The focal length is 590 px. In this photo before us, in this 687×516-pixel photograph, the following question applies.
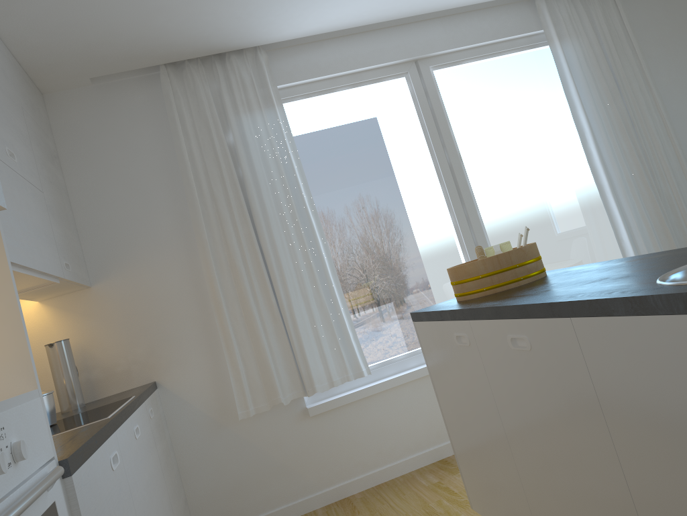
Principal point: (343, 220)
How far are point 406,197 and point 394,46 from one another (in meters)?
1.01

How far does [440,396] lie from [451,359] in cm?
32

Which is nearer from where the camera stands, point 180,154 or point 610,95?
point 180,154

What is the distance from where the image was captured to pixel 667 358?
1.15 meters

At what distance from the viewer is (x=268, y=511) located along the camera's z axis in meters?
3.29

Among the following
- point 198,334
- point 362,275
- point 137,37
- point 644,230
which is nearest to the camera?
point 137,37

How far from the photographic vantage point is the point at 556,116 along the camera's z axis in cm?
422

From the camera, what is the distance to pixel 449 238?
12.8 feet

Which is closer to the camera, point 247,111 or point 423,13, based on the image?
point 247,111

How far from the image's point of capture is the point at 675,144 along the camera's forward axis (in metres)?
4.19

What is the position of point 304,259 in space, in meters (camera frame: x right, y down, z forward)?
(-0.23, 0.23, 3.48)

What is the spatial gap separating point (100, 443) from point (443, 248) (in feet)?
8.53

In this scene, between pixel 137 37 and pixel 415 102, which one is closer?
pixel 137 37

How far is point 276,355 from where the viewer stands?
11.0 feet

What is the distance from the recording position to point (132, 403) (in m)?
2.39

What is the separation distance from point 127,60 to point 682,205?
12.1 ft

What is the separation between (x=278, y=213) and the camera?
3516 millimetres

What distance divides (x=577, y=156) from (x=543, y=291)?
271 centimetres

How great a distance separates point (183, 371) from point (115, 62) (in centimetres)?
177

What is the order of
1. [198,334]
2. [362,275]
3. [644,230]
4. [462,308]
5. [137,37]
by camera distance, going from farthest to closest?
[644,230]
[362,275]
[198,334]
[137,37]
[462,308]

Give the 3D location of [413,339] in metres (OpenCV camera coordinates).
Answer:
(0.44, 0.75, 3.72)

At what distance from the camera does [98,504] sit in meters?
1.51

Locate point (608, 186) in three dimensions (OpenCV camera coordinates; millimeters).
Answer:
(1788, -230, 4012)
